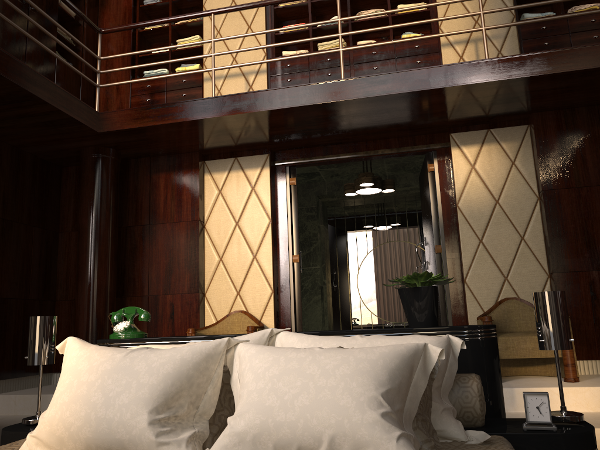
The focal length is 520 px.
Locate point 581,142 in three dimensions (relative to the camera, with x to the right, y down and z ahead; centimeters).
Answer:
(207, -61, 383)

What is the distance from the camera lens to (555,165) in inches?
151

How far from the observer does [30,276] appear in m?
4.28

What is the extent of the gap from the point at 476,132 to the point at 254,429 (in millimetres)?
3545

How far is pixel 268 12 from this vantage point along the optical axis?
482 cm

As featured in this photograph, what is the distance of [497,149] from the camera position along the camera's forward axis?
404 cm

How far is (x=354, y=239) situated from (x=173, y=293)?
2.50 meters

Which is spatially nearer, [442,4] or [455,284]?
[442,4]

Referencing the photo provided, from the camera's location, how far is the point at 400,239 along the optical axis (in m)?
5.99

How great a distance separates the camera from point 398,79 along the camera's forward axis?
354 centimetres

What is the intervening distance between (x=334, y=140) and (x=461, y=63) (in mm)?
1261

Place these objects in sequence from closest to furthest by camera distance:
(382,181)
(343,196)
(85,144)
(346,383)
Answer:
(346,383)
(85,144)
(382,181)
(343,196)

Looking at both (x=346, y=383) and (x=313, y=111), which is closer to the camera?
(x=346, y=383)

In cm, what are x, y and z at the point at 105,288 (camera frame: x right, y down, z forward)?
(-154, 51, 413)

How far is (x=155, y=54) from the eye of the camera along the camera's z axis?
506 cm

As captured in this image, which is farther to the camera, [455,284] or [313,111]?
[455,284]

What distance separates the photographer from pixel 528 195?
393 cm

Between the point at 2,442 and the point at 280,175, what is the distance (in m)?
3.10

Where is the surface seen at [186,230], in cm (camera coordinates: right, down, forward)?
(-96, 5, 439)

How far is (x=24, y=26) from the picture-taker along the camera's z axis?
4.17 metres

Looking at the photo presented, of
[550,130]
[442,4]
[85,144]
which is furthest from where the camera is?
[85,144]

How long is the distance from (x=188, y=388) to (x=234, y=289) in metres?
3.06

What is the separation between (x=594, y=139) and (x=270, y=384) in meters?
3.60
